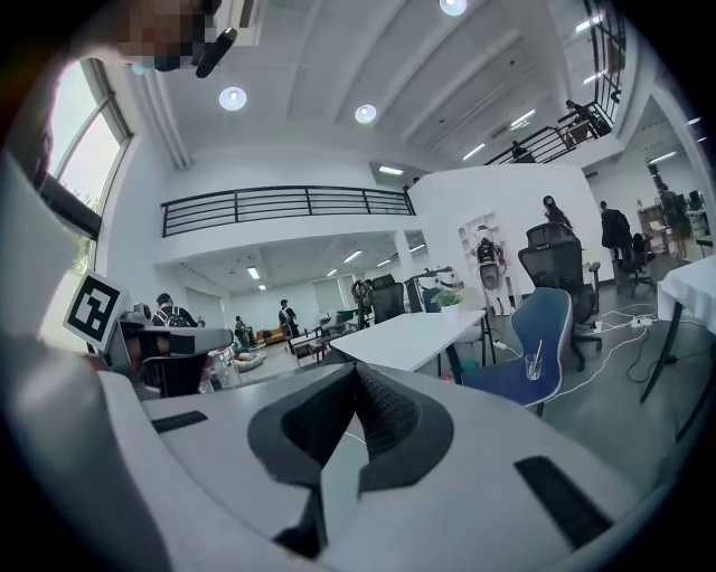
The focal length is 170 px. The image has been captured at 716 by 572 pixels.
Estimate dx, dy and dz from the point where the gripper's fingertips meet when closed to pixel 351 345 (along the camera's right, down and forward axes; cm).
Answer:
(-3.0, 29.8, 79.0)

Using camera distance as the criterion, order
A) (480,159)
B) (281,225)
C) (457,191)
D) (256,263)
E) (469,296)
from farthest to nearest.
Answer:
(480,159)
(256,263)
(457,191)
(281,225)
(469,296)

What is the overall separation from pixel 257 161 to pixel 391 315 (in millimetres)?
4261

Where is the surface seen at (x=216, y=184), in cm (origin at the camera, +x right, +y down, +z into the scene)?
(-296.6, -203.8, 261.1)

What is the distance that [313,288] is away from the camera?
6.821m

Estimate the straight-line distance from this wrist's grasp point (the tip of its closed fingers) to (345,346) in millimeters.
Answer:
854

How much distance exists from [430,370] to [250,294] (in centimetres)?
641.0

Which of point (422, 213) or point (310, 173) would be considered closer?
point (310, 173)

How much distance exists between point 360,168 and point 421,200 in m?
1.910

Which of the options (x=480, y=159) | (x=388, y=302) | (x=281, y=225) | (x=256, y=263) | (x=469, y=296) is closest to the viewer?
(x=469, y=296)

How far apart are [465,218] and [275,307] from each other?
264.19 inches

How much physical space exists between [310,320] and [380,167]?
615.9cm

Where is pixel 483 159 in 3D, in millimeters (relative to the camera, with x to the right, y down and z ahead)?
(5042, -4969, 4962)

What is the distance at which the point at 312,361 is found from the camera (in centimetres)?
296.8

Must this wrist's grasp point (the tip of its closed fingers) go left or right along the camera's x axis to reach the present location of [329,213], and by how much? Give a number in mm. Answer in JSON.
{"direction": "left", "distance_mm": 627}

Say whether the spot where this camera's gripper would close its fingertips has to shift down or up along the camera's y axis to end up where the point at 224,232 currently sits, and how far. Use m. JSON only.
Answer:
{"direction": "up", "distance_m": 0.908}

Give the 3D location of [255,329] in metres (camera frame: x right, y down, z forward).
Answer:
(-3.891, 1.773, 5.698)

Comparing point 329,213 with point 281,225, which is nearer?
point 281,225

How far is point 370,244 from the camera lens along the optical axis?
17.072 ft

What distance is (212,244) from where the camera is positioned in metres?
2.307

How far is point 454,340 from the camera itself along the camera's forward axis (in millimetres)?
614

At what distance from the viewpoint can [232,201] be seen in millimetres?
2665

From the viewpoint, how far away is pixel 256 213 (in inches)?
112.79

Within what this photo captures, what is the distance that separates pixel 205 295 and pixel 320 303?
4191mm

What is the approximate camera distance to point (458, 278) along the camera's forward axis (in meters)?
3.576

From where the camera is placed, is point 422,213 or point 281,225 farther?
point 422,213

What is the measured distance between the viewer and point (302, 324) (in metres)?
6.410
